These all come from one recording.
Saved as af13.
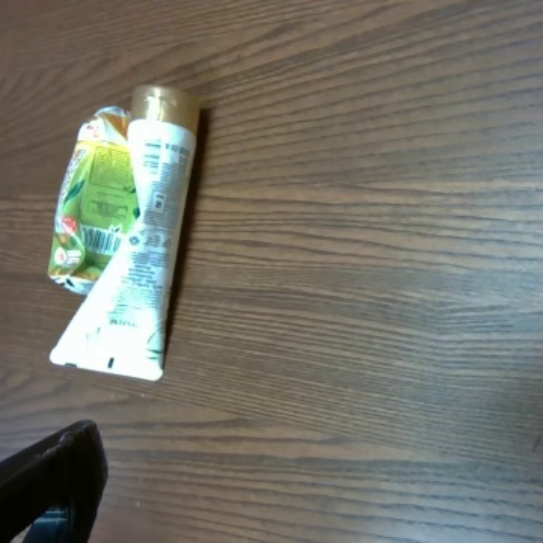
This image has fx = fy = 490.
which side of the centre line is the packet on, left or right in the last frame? Left
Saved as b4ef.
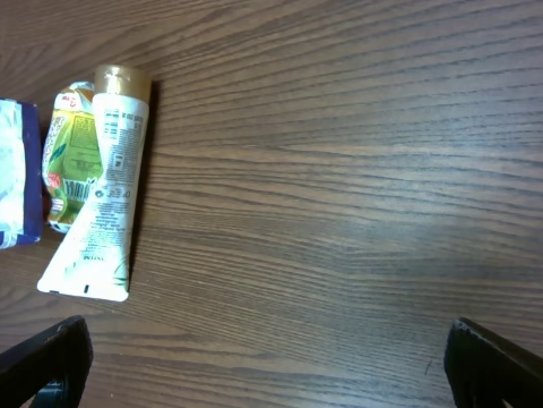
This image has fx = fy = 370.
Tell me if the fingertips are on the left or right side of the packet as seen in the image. Right
